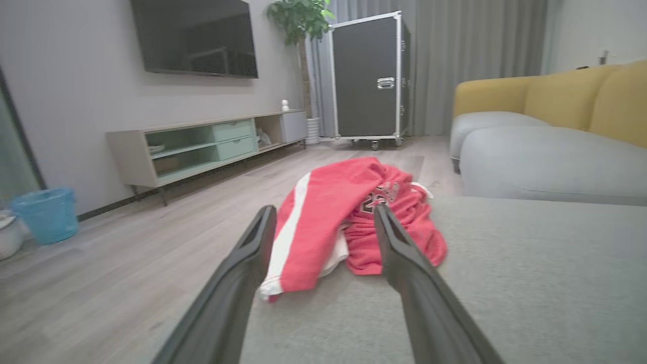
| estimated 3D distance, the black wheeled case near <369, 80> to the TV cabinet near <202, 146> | 175 cm. |
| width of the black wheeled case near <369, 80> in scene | 73 cm. |
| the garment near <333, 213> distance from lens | 30 cm. |
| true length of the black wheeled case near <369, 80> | 119 cm. |
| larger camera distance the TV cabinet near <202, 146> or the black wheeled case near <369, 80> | The black wheeled case. |
